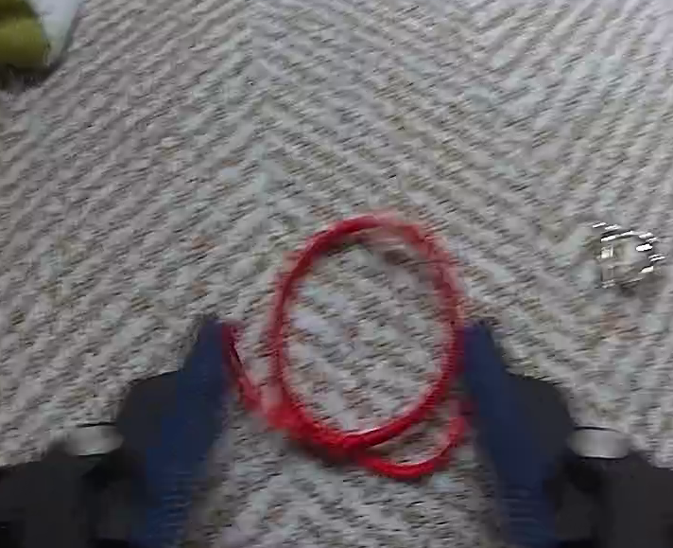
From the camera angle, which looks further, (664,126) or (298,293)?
(664,126)

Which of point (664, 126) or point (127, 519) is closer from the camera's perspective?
point (127, 519)

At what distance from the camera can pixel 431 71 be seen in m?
0.166

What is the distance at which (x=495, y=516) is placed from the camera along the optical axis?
116 millimetres

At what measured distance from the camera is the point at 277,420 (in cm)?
12.5

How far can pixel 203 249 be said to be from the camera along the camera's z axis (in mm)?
142

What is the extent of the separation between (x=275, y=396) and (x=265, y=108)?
0.265 feet

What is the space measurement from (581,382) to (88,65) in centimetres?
17.0

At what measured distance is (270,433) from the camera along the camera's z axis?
12.4 centimetres

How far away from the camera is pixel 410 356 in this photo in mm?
131

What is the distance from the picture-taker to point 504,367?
0.340 ft

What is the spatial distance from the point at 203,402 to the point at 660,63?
0.592 feet

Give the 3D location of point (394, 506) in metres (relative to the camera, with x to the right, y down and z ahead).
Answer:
(0.012, 0.050, 0.118)

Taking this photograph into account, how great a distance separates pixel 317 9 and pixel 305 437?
13.3 centimetres

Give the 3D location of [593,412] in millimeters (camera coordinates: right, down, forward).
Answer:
(59, 34, 125)

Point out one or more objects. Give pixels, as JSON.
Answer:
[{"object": "red cord bracelet", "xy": [368, 342]}]

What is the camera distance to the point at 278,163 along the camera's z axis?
0.152 m

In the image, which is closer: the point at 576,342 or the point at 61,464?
the point at 61,464
